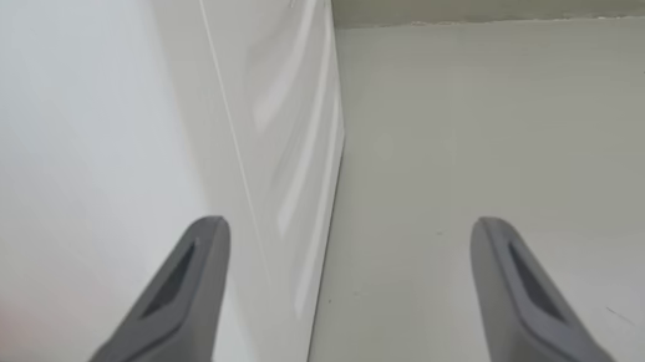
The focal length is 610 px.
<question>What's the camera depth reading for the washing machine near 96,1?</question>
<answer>The washing machine near 96,1 sits about 10.0 inches away.</answer>
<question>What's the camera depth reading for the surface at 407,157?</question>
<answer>The surface at 407,157 sits about 31.2 inches away.</answer>
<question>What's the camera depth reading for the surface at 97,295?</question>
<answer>The surface at 97,295 sits about 15.0 inches away.</answer>
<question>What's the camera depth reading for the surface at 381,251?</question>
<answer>The surface at 381,251 sits about 26.1 inches away.</answer>
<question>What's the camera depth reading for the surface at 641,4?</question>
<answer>The surface at 641,4 sits about 39.5 inches away.</answer>
